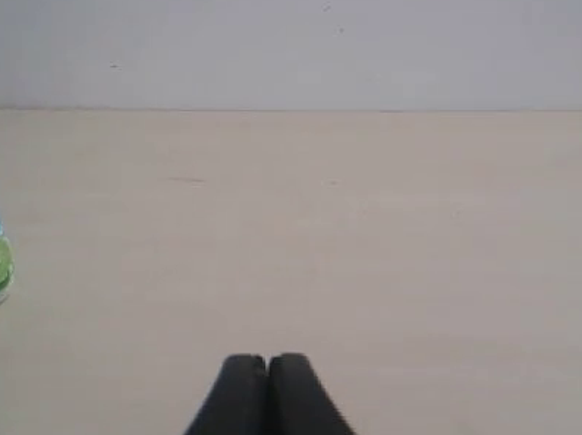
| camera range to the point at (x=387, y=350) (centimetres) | 41 |
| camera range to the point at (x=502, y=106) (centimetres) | 71 |
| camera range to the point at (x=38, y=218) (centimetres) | 51 |
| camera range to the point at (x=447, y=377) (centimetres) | 40 |
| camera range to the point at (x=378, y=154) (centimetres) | 62 |
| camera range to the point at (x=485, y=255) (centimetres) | 50 |
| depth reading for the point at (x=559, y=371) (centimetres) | 41 |
